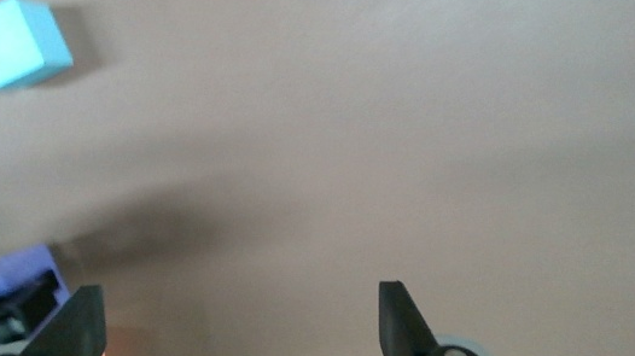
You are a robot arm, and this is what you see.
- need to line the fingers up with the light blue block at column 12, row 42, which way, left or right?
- It's left for the light blue block at column 12, row 42.
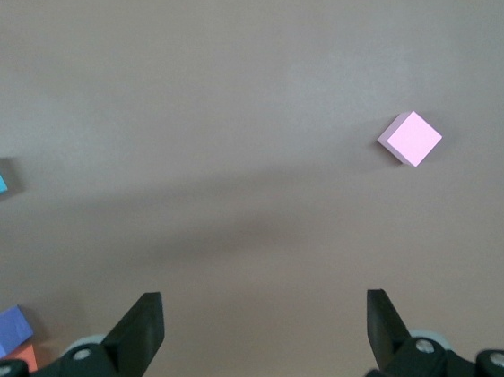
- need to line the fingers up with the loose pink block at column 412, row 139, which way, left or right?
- It's right for the loose pink block at column 412, row 139.
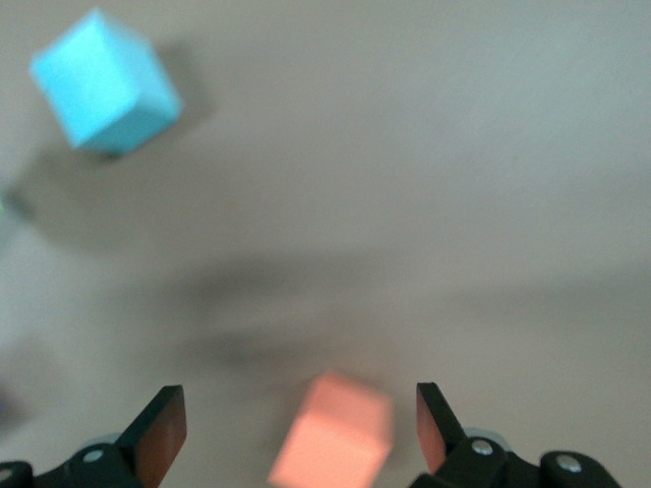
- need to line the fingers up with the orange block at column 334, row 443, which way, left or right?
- It's right for the orange block at column 334, row 443.
